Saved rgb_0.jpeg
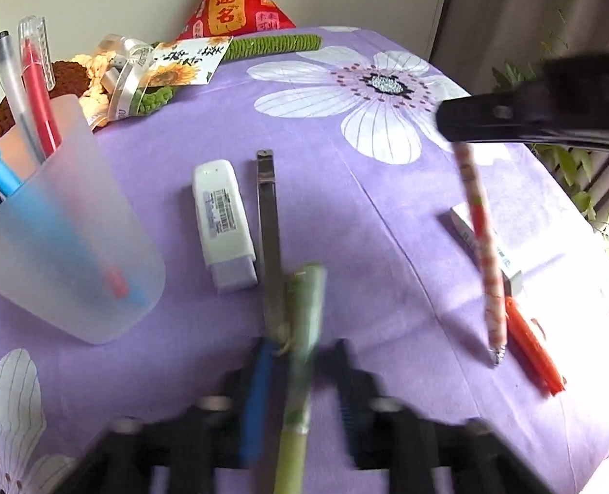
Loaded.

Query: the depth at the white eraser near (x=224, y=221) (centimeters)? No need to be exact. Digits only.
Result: 14
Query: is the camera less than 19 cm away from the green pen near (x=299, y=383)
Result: Yes
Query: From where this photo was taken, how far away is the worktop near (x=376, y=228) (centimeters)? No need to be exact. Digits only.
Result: 16
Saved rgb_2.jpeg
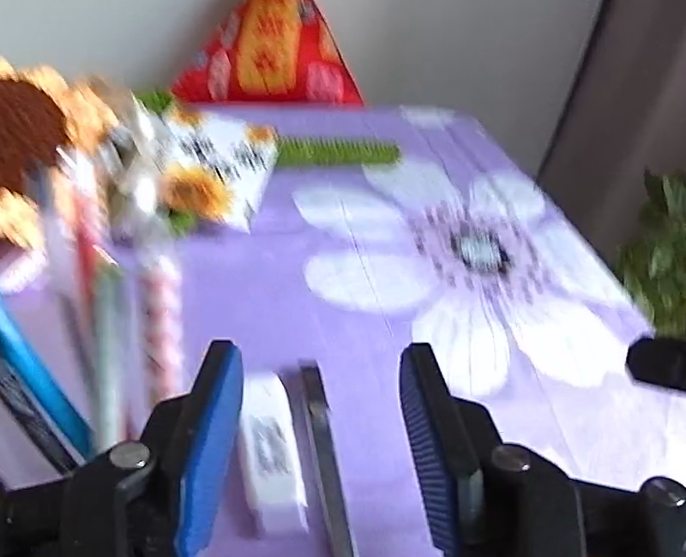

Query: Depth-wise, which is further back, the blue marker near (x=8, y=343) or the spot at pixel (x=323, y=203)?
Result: spot at pixel (x=323, y=203)
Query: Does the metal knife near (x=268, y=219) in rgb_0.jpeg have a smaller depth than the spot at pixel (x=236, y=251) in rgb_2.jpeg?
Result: Yes
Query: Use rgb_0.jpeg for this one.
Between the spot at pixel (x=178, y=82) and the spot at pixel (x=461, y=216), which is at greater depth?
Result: spot at pixel (x=178, y=82)
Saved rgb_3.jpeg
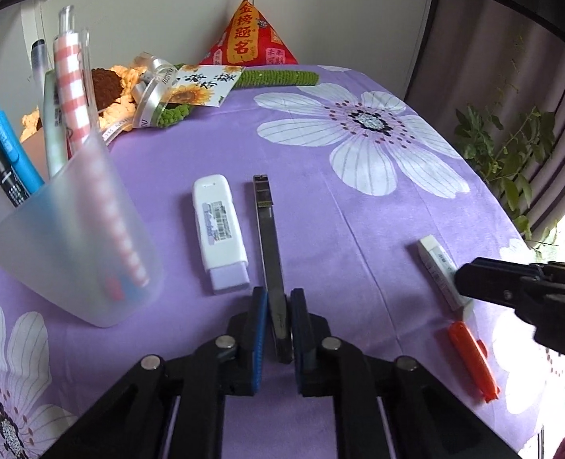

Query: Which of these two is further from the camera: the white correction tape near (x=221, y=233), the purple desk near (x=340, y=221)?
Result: purple desk
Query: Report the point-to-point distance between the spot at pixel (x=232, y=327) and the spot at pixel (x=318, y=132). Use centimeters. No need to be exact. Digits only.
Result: 20
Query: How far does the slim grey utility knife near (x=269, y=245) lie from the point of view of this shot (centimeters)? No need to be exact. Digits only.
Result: 14
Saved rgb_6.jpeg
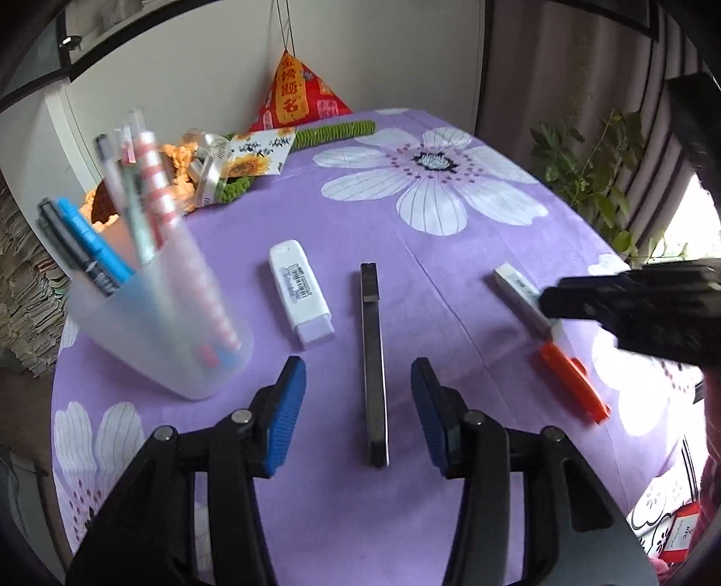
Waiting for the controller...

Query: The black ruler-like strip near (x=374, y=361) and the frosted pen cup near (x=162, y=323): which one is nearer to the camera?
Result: frosted pen cup
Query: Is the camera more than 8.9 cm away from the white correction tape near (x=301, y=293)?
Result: Yes
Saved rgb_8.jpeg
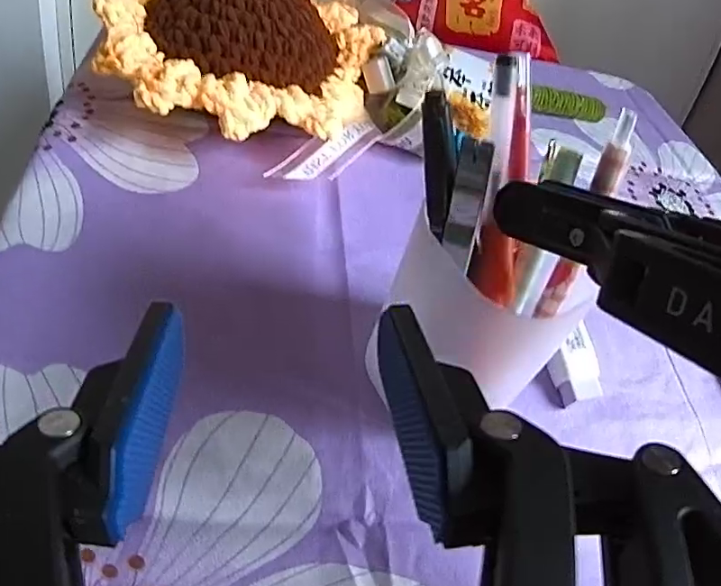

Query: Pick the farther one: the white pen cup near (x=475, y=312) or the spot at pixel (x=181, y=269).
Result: spot at pixel (x=181, y=269)
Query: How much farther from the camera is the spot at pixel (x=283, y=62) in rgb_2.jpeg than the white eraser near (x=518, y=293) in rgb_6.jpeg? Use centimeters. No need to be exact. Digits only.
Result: 34
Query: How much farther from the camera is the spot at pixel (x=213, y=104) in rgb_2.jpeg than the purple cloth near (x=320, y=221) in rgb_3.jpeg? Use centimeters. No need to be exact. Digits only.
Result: 31
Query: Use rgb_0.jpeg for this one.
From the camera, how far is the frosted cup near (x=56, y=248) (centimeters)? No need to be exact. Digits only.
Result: 7
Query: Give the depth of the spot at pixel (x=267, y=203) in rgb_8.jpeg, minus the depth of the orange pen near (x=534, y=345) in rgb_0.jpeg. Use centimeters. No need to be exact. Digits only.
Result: 19
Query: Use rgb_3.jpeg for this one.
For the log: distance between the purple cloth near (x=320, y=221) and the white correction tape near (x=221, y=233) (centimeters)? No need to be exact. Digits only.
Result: 7
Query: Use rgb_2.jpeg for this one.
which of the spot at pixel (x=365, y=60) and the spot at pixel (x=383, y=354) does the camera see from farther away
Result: spot at pixel (x=365, y=60)
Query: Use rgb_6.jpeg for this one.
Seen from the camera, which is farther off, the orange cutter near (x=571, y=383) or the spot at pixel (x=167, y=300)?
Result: orange cutter near (x=571, y=383)
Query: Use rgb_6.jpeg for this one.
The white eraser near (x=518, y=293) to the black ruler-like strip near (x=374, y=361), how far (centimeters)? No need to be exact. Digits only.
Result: 10
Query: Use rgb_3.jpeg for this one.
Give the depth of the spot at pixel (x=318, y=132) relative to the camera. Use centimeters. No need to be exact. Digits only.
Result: 23
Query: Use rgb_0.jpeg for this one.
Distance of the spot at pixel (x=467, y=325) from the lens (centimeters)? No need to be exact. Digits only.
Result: 13
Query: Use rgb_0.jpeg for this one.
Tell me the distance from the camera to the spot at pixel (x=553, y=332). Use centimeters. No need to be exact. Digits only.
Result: 13
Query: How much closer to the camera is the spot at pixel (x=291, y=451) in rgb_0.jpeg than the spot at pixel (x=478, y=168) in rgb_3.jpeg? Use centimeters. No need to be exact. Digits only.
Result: 30
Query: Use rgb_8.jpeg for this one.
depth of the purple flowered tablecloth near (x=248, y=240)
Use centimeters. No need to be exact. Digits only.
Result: 29
